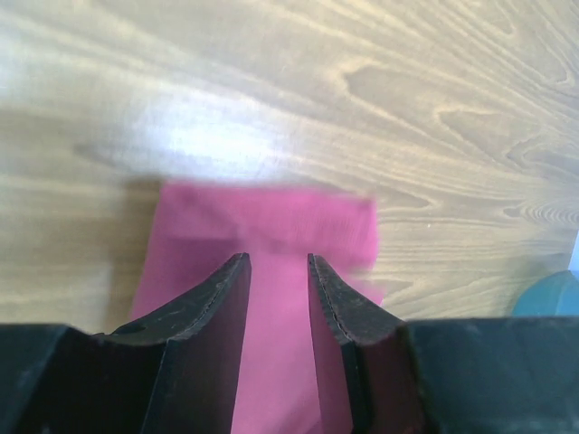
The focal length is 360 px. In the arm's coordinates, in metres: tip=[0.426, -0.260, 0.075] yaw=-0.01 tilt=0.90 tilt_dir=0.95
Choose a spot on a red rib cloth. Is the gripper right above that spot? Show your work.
Red rib cloth: pixel (204, 223)
Spot straight below the gripper: (226, 238)
Offset right in the image: about -0.012 m
Offset up in the image: about 0.010 m
Image right, in the arm's axes = (cos(yaw), sin(yaw)) = (cos(-0.01), sin(-0.01)) = (1.000, -0.010)
Image up, in the arm's axes = (-sin(yaw), cos(yaw)) = (0.010, 1.000)
Move = offset right * image right + offset up * image up = -0.012 * (1.000, -0.010) + 0.010 * (0.010, 1.000) = (-0.012, 0.010) m
New position = tip + move = (0.426, -0.260) + (-0.012, 0.010) = (0.414, -0.250) m
Length of the move = sqrt((-0.012)^2 + 0.010^2) = 0.016 m
Lined up (within 0.02 m)? 0.016 < 0.02, so yes
